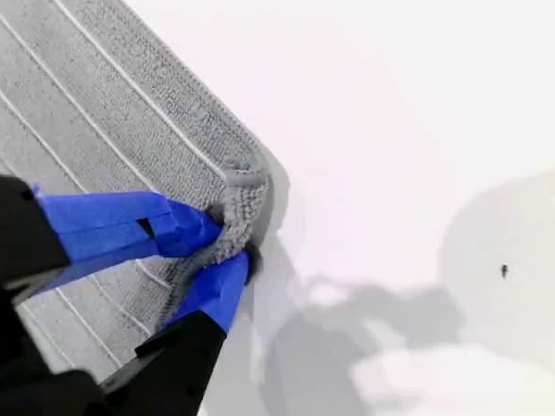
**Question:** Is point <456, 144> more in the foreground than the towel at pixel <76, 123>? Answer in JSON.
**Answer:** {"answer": true}

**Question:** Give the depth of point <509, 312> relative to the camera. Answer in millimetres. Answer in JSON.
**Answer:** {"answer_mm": 123}

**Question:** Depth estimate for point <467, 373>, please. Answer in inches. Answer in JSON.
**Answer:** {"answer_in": 5}

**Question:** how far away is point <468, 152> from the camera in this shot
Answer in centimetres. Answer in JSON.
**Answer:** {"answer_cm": 12}

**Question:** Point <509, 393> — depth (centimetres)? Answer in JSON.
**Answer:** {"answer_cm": 13}

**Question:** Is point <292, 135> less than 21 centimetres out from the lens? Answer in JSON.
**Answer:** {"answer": true}

